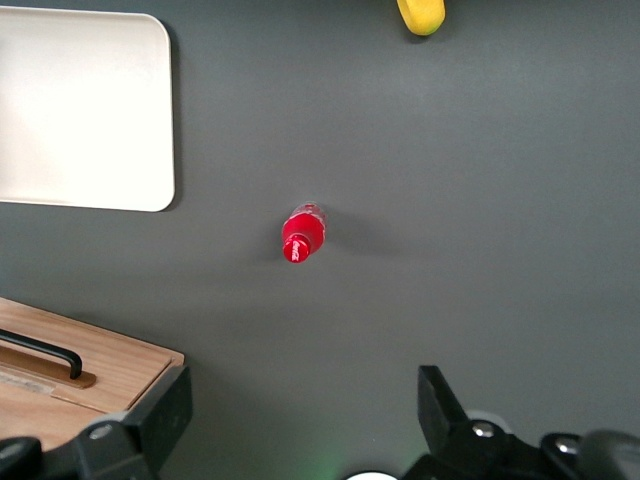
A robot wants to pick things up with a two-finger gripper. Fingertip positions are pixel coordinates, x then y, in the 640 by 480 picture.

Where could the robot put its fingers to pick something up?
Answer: [[295, 212], [307, 271]]

